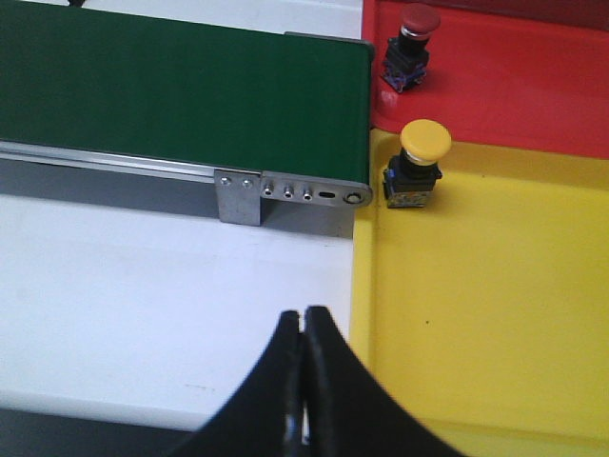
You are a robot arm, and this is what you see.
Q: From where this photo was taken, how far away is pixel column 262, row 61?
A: Roughly 386mm
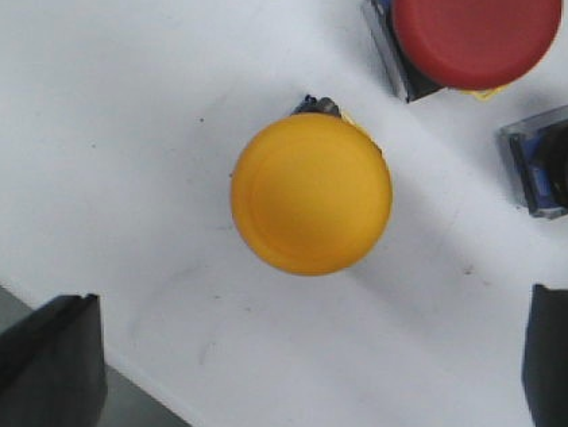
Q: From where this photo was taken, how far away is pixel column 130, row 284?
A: Roughly 233mm
